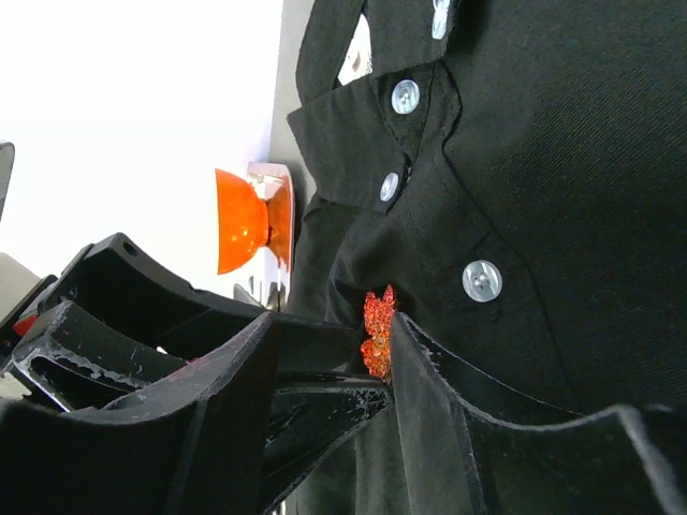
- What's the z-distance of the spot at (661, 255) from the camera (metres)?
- 0.07m
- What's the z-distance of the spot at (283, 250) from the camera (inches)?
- 16in
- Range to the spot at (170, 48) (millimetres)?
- 432mm
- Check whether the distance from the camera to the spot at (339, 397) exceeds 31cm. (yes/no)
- No
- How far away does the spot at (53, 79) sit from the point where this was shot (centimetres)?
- 42cm
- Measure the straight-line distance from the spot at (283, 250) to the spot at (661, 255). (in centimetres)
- 35cm
